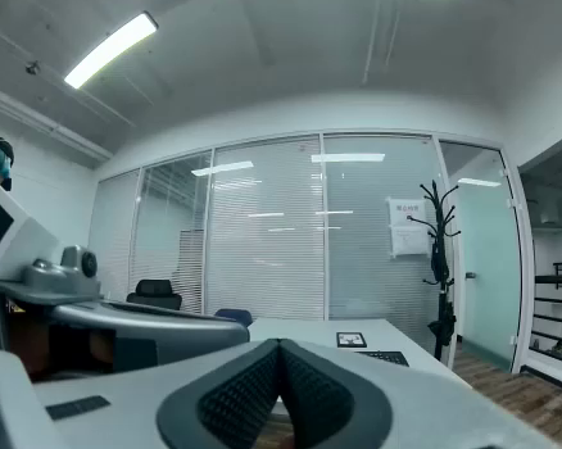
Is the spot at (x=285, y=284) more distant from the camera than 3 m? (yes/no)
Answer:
no
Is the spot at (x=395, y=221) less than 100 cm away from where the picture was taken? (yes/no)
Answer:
no
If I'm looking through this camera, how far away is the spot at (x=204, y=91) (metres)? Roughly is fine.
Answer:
2.24
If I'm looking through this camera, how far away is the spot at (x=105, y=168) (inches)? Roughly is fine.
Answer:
96
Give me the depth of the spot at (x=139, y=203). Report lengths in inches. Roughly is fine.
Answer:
82
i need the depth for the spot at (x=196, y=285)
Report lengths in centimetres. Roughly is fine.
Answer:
164
